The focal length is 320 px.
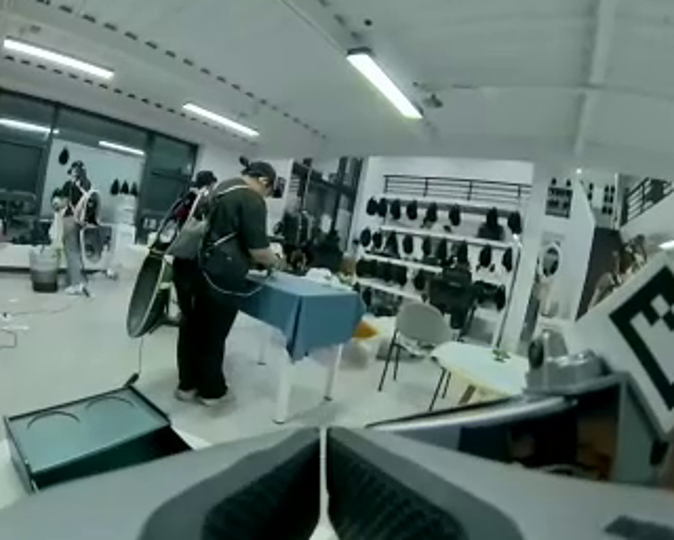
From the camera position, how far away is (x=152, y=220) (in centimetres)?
441.8

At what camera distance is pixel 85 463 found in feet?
1.08

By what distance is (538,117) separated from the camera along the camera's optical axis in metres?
2.98

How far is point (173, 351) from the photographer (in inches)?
92.29

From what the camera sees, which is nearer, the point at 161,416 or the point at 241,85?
the point at 161,416

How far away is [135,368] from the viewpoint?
191.8 centimetres

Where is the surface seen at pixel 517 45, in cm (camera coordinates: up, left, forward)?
(174.3, -141.9, 201.6)

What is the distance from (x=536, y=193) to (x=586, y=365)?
4.12m

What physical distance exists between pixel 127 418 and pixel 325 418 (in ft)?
5.33

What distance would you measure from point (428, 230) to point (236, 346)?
2.60 meters

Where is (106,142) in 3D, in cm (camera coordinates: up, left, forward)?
(188.9, 334.8, 382.6)

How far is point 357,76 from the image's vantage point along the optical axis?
304.2 centimetres

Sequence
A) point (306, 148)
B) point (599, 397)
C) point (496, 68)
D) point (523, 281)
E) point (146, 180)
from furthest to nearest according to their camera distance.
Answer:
point (306, 148)
point (146, 180)
point (523, 281)
point (496, 68)
point (599, 397)

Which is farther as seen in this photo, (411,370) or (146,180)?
(146,180)

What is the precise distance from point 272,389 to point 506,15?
3.10 meters

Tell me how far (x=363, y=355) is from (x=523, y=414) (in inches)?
116.87

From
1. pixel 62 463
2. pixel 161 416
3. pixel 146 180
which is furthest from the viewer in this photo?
pixel 146 180

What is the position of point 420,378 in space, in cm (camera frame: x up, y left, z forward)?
(-98.4, -76.1, 277.3)

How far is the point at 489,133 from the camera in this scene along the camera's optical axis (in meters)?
3.73

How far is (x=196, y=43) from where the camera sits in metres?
2.64

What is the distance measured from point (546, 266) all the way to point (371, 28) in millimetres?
4635

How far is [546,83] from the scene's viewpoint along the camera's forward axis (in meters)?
2.37

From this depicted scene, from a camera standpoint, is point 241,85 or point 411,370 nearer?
point 411,370
